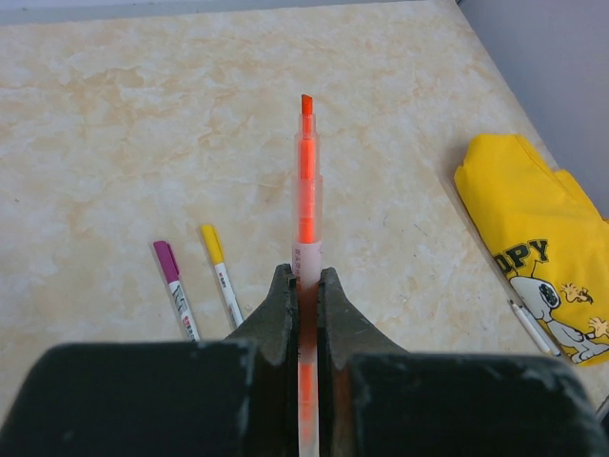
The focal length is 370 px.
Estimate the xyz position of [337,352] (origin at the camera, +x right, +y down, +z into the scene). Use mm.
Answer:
(5, 24, 71)

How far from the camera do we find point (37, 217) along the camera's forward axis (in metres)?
0.327

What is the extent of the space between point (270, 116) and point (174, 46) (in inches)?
5.50

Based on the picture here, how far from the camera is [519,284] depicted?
500 millimetres

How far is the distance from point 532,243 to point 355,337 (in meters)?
0.500

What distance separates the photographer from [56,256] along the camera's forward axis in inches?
12.71

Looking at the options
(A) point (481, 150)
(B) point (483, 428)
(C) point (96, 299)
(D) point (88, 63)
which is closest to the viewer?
(B) point (483, 428)

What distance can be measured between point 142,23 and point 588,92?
2.326 ft

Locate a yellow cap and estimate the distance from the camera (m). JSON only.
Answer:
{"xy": [212, 244], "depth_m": 0.370}

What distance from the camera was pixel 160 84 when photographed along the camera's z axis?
416 millimetres

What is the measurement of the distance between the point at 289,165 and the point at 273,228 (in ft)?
0.282

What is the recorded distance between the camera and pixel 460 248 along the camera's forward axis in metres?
0.510

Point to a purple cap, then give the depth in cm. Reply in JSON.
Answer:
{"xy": [166, 260], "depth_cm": 34.8}

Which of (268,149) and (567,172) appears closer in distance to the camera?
(268,149)

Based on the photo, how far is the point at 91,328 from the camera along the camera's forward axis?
315 millimetres

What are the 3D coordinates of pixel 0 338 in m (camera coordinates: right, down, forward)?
(-0.244, 0.086, 0.290)

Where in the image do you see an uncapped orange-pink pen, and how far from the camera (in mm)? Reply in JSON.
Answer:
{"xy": [306, 181], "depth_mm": 113}

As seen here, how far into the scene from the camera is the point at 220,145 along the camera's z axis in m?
0.421

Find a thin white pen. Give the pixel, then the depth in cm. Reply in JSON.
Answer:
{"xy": [528, 328], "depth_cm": 50.2}

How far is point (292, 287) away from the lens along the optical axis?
4.73 inches

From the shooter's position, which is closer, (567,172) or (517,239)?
(517,239)
